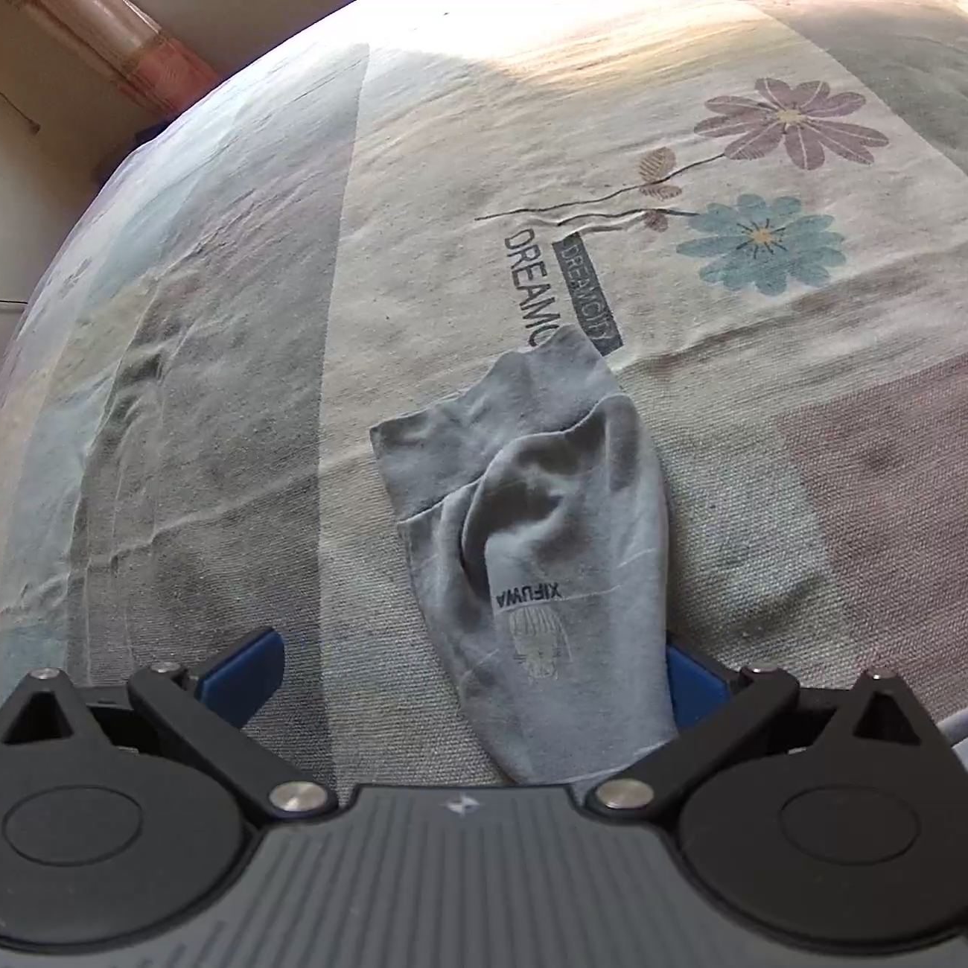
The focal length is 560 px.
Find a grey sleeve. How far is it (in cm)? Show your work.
Position in the image: (542, 537)
Edges: (418, 606), (668, 523)
Apparent span = sqrt((668 - 418)**2 + (606 - 523)**2) = 263 px
True span ~ 8.3 cm
Distance = focal length * true span / apparent span = 560 * 8.3 / 263 = 17.7 cm
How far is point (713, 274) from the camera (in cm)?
18.9
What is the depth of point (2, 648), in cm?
34.0
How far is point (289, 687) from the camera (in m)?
0.20
